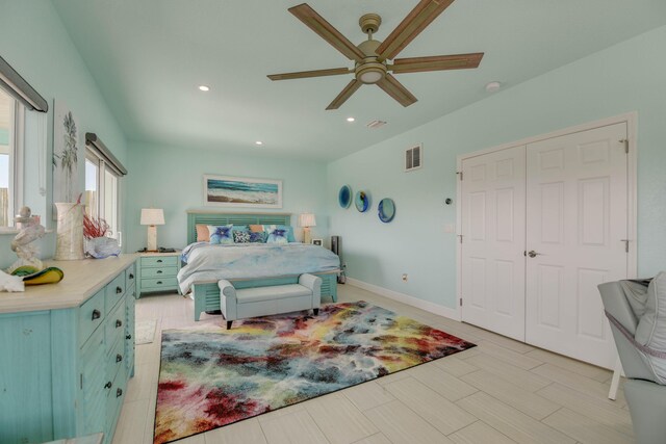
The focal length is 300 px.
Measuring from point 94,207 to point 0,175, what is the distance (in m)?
1.97

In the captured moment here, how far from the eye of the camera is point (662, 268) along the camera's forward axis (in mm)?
2174

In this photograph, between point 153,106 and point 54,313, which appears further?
point 153,106

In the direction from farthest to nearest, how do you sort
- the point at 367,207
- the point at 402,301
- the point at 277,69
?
1. the point at 367,207
2. the point at 402,301
3. the point at 277,69

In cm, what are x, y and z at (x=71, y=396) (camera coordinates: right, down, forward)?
(-85, 57, 96)

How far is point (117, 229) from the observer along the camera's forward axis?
425cm

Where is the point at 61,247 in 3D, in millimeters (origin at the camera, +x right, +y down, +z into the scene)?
(-1663, 160, 1811)

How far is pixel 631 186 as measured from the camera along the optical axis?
2.32m

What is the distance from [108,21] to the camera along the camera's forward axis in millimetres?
2098

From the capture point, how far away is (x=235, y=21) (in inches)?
82.8

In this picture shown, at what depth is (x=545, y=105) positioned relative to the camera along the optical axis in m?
2.83

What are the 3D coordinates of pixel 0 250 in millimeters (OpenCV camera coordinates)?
(-1542, 130, 1368)

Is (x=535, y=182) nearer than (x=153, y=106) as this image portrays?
Yes

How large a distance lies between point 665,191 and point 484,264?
1.57 metres

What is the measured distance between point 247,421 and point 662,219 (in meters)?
3.24

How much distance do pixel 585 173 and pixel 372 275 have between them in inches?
132

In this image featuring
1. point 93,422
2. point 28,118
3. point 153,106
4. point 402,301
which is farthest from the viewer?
point 402,301

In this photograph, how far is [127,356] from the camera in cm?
207

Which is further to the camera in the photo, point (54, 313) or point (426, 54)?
point (426, 54)

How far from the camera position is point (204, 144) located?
203 inches

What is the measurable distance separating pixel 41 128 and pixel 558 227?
4.01m

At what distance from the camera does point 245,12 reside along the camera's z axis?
2.02 meters

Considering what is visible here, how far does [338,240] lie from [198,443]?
4.66 meters
